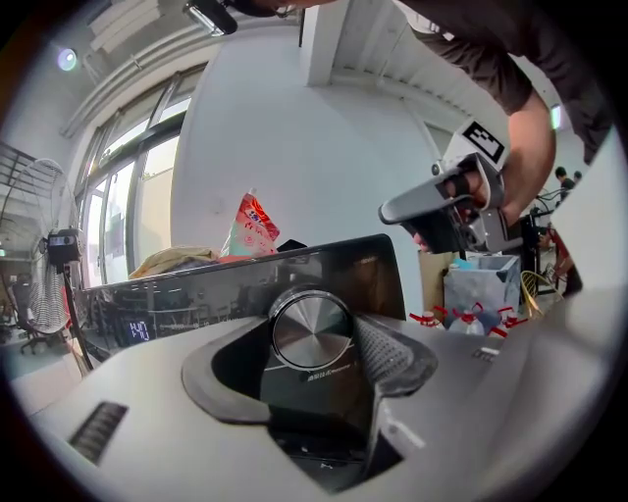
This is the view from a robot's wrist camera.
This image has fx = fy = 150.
<question>Calculate the distance from the spot at pixel <330, 307> to the round metal dial @ <311, 329>. Measure in meters. Leave out the unit.</question>
<answer>0.023</answer>
<question>Depth reading at the spot at pixel <276, 135>? Measure in meters. Leave out the unit.</question>
<answer>0.903</answer>
<question>Can you tell how far the round metal dial @ <311, 329> is from the camera? Measure in meters. Leave out the unit.</question>
<answer>0.104</answer>
<question>I need to know if the spot at pixel <413, 164> is closer than 0.6m to the camera. Answer yes or no.</question>
<answer>No</answer>
